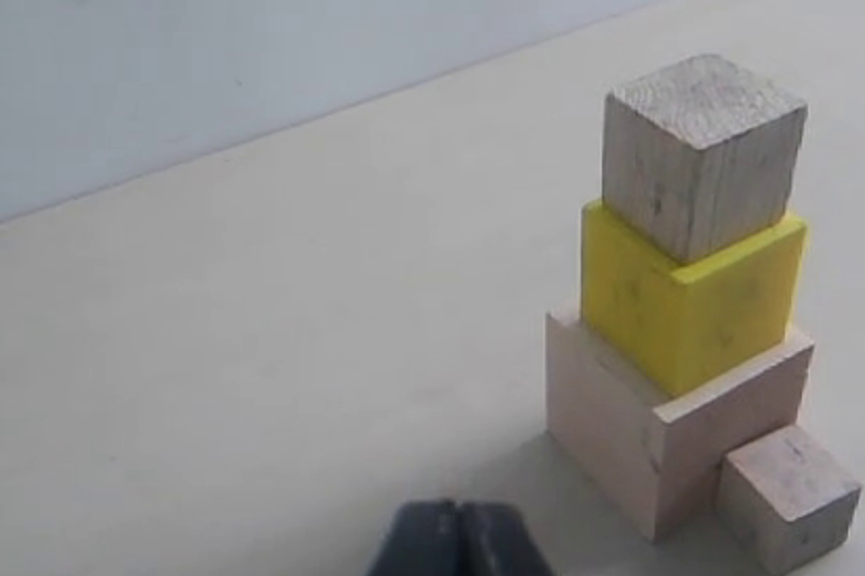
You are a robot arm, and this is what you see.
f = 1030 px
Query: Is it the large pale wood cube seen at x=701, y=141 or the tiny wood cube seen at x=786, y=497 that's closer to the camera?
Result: The large pale wood cube
